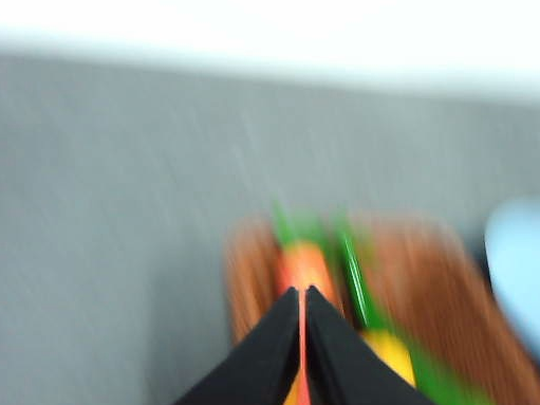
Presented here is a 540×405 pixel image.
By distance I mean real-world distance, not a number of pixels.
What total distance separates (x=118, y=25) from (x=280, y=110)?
0.856 feet

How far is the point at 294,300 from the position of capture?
11.7 cm

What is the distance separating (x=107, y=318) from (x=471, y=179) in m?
0.483

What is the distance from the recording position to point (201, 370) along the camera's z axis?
1.215 feet

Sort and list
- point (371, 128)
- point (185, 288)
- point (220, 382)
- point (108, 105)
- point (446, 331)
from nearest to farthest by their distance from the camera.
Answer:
point (220, 382), point (446, 331), point (185, 288), point (108, 105), point (371, 128)

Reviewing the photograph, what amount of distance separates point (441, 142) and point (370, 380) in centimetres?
67.5

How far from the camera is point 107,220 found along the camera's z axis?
0.483 metres

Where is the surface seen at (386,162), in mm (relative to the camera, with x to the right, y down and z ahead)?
(158, -54, 640)

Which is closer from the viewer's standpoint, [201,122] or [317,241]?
[317,241]

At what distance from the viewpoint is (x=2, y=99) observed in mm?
631

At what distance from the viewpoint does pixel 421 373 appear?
1.134 feet

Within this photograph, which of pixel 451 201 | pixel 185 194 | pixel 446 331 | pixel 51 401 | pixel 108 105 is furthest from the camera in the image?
pixel 108 105

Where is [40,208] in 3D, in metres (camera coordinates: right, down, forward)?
(-0.219, 0.006, 0.483)

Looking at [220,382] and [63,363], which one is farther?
[63,363]

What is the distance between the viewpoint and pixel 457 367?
37.2cm

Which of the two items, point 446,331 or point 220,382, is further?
point 446,331

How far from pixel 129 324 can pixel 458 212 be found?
0.393 metres

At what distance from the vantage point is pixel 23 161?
0.539 meters

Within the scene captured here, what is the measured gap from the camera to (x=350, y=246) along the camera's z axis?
386 mm

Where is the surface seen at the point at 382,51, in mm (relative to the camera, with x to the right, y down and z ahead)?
(186, -252, 778)

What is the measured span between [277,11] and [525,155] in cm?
43.5

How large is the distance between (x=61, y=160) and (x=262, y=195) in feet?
0.732

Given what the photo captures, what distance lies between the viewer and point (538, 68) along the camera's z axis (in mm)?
836
